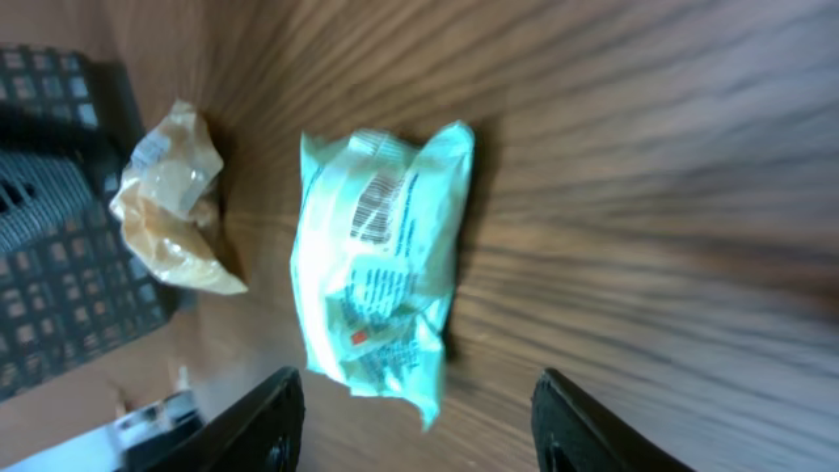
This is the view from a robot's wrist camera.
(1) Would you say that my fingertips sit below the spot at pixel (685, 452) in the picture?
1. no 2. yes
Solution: 1.
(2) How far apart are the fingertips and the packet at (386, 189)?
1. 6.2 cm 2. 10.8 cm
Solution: 1.
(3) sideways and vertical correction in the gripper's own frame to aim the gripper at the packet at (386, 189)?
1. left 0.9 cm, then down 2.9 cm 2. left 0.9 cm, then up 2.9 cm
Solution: 2.
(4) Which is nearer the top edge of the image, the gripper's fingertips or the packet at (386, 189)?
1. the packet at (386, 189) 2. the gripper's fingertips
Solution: 1.
